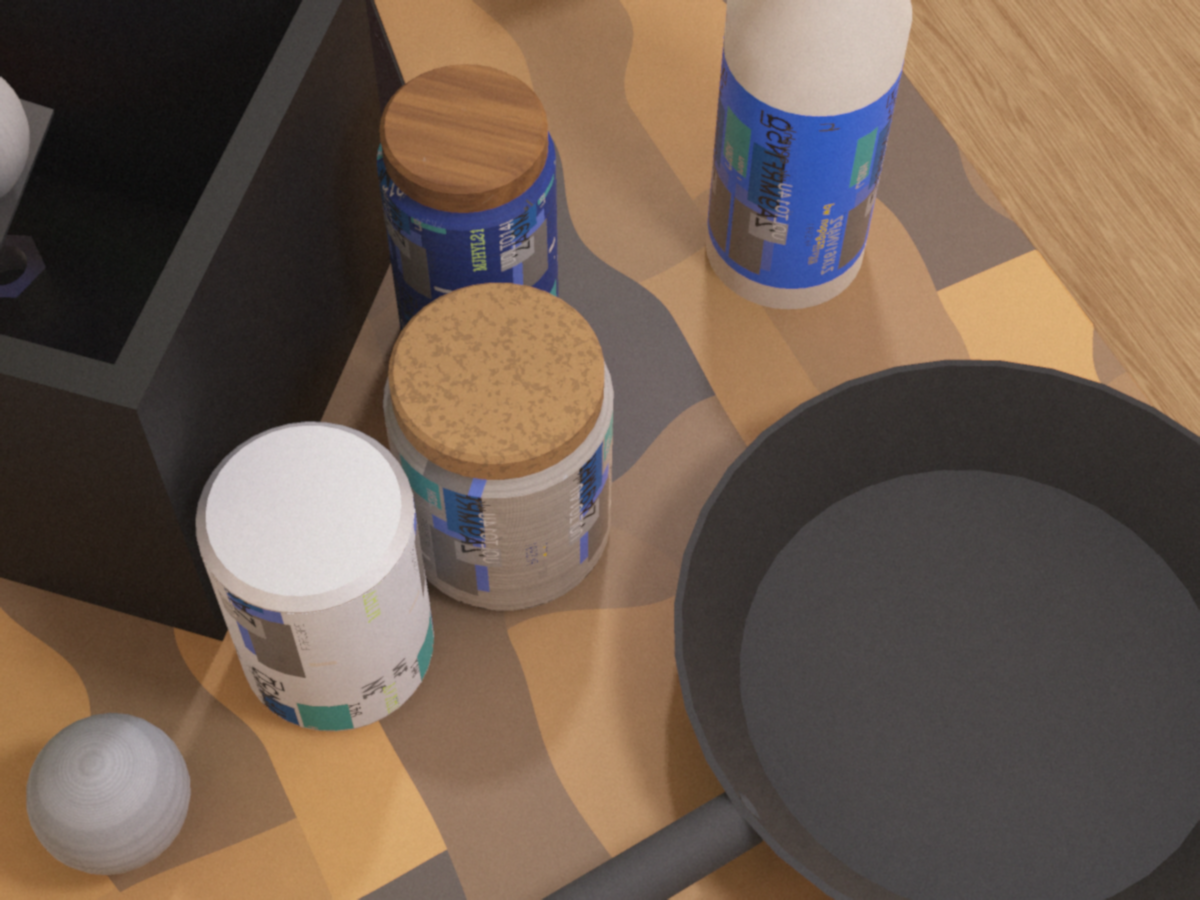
<question>How far back from the lens is the ball at (108, 794)? A rough figure will do. Spell it out.</question>
<answer>sixty-seven centimetres</answer>
<question>I want to know how far the can at (319, 573) is from the jar at (467, 185). A rough figure will do. Spell it out.</question>
<answer>fifteen centimetres</answer>
<question>For this image, determine the depth of the surface at (1011, 452). A rough figure will do. Spell it out.</question>
<answer>seventy-nine centimetres</answer>
<question>Estimate, in the real 3D scene, the distance from the ball at (108, 794) to the surface at (225, 343). A rough figure will do. Spell it out.</question>
<answer>sixteen centimetres</answer>
<question>For this photo, is the surface at (1049, 560) or the can at (319, 573) closer to the camera?</question>
<answer>the can at (319, 573)</answer>
<question>Compute the depth of the surface at (225, 343) in camera coordinates. A rough figure will do. Spell it out.</question>
<answer>sixty-seven centimetres</answer>
